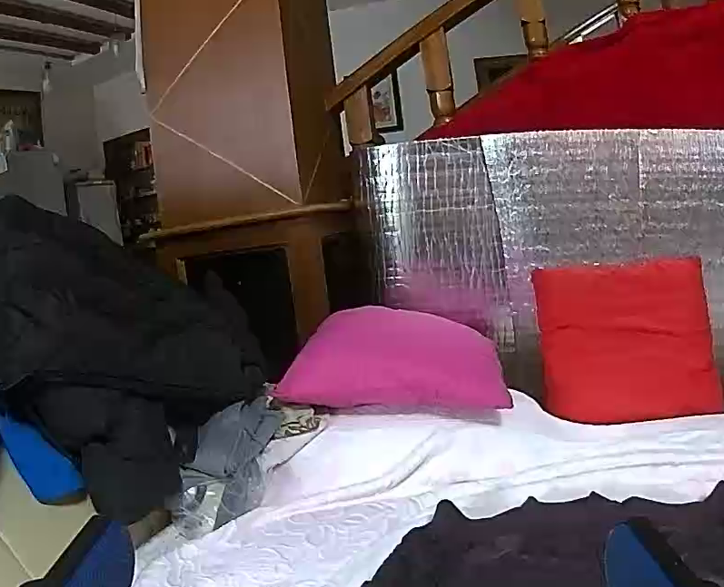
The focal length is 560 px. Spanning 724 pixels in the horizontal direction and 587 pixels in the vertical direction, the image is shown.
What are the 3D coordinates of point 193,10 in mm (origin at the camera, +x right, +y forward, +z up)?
(-403, 1191, 696)

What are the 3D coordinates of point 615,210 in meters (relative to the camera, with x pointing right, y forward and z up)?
(0.593, 1.217, 0.209)

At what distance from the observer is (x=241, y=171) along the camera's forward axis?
1.227 metres

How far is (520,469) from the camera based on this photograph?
0.838 m

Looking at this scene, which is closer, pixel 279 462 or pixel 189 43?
pixel 279 462

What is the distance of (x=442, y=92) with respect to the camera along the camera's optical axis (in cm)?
135.0

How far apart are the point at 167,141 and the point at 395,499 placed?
0.974m

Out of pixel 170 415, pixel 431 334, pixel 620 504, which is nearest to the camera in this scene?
pixel 620 504

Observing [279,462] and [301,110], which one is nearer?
[279,462]

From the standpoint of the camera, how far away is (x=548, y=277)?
1.269 metres

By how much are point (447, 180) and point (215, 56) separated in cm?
62.4

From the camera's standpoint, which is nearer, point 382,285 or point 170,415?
point 170,415

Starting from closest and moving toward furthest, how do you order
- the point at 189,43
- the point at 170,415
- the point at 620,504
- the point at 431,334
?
the point at 620,504 → the point at 170,415 → the point at 431,334 → the point at 189,43

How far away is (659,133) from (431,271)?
65.5 cm

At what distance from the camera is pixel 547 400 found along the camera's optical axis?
3.605 feet

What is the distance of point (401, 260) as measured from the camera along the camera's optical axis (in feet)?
4.542

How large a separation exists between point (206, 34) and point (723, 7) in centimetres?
126.4

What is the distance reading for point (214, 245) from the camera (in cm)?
126.0

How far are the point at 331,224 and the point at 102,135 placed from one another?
510.4 centimetres

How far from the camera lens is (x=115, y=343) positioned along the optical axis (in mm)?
724

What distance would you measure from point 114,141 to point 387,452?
546.9 centimetres

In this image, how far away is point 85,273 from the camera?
2.521ft

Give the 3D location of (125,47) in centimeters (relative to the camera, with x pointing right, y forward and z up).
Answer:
(-236.6, 494.5, 256.0)
